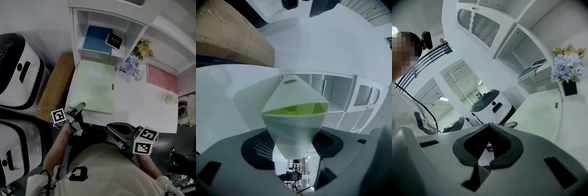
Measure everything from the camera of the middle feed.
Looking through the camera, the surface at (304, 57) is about 449 millimetres away.
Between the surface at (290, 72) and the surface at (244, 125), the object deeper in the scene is the surface at (290, 72).
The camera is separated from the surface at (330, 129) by 58 millimetres.
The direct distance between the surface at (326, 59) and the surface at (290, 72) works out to 413 millimetres.
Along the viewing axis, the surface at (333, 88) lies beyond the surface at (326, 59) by 74 millimetres.
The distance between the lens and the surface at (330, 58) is 432 millimetres.
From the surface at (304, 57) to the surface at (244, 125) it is 585 millimetres.
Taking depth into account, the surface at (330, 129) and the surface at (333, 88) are 598 millimetres apart.
